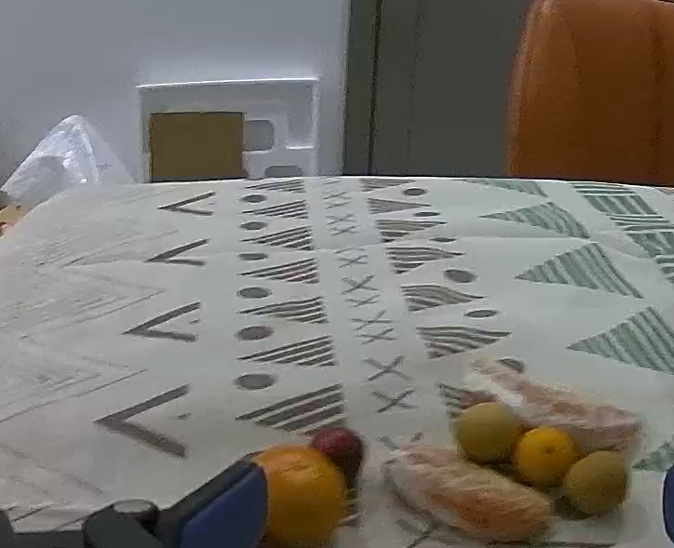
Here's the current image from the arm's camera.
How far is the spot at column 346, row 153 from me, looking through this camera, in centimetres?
181.4 centimetres
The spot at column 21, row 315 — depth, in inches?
15.4 inches
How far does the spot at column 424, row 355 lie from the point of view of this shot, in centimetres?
34.5 centimetres
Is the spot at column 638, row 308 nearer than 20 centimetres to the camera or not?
No
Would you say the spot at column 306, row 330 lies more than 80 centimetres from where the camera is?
No
